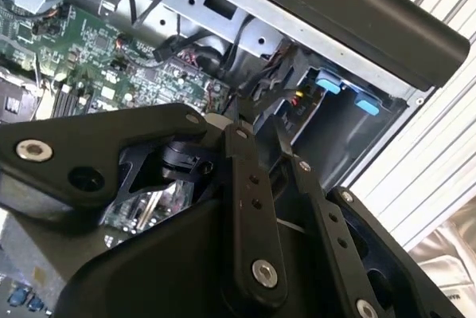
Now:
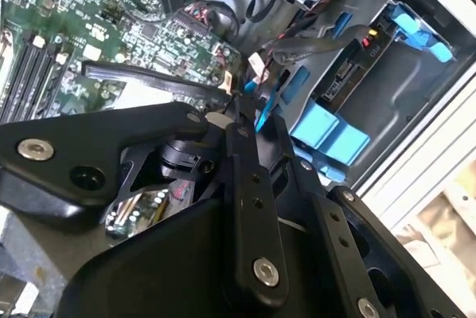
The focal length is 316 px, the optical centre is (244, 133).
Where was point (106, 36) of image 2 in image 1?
[117, 79]
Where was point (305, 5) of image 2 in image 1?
[262, 57]
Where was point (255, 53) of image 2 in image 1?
hidden
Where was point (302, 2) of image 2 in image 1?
[258, 56]
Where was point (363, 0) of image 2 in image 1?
[301, 59]
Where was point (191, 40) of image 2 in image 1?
[185, 79]
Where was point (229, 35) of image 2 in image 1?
[219, 73]
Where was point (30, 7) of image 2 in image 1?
[60, 61]
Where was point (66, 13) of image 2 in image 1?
[86, 63]
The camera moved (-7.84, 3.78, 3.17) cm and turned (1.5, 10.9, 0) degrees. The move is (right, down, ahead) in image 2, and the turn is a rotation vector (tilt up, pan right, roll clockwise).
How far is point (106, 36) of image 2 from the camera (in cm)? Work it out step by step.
Same point in image 1: (117, 79)
Lens distortion: small
Corrected for the turn = (117, 79) rotated by (-1.5, -10.9, 0) degrees = (41, 82)
Disparity in x = 41 − 106 = -65 px
Pixels from centre = 41 − 244 = -203 px
Depth = (focal length × move right − pixels from centre × move ahead) / disparity = (316 × (-7.84) − (-203) × 3.17) / (-65) = (-2477.44 − (-643.51)) / (-65) = -1833.93 / (-65) = 28.2 cm
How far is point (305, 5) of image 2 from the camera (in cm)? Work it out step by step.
Same point in image 1: (262, 57)
Lens distortion: small
Corrected for the turn = (262, 57) rotated by (-1.5, -10.9, 0) degrees = (202, 65)
Disparity in x = 202 − 305 = -103 px
Pixels from centre = 202 − 244 = -42 px
Depth = (focal length × move right − pixels from centre × move ahead) / disparity = (316 × (-7.84) − (-42) × 3.17) / (-103) = (-2477.44 − (-133.14)) / (-103) = -2344.3 / (-103) = 22.8 cm
